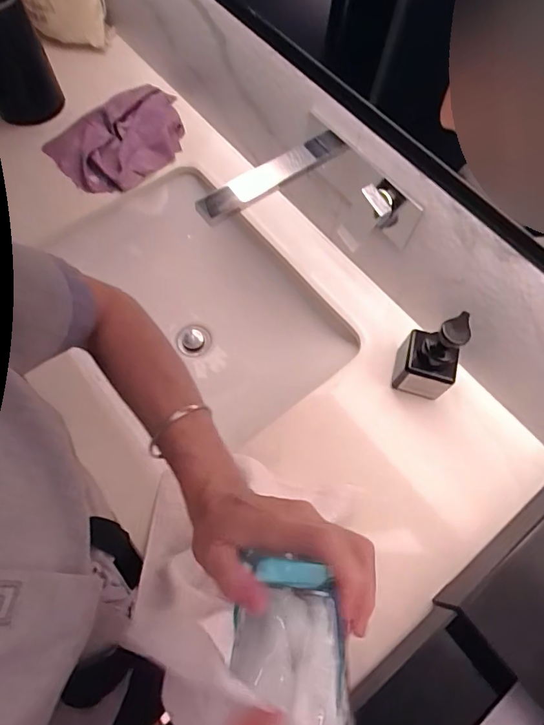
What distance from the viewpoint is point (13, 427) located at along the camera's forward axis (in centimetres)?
27.8

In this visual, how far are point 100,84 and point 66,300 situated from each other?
0.860 m

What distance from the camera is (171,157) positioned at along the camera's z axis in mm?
799

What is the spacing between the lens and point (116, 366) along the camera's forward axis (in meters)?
0.378

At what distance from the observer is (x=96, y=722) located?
1.280ft

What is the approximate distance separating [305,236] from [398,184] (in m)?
0.240

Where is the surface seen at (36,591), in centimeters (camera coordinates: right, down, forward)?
(-13.1, 12.8, 24.7)

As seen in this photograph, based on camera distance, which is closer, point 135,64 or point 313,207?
point 313,207

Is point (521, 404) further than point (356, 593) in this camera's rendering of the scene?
Yes

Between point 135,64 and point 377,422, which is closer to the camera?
point 377,422

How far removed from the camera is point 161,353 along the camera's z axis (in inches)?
15.17

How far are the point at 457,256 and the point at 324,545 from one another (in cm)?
41.8

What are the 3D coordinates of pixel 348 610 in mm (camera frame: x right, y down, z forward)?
(42, 135, 242)

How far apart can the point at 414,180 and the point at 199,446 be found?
0.409m

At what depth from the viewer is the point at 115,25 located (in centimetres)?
89.8

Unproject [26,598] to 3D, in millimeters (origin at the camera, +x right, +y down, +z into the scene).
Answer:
(-133, 128, 241)

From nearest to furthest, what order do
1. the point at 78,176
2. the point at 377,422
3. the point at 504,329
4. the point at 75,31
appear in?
the point at 504,329
the point at 377,422
the point at 78,176
the point at 75,31

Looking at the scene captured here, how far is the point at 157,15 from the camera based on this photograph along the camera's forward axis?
0.781 m

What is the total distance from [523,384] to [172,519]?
481mm

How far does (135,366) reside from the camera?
0.372 metres

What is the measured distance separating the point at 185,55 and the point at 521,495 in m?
0.898

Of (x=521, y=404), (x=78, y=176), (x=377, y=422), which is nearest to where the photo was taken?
(x=521, y=404)

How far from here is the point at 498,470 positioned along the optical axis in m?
0.632
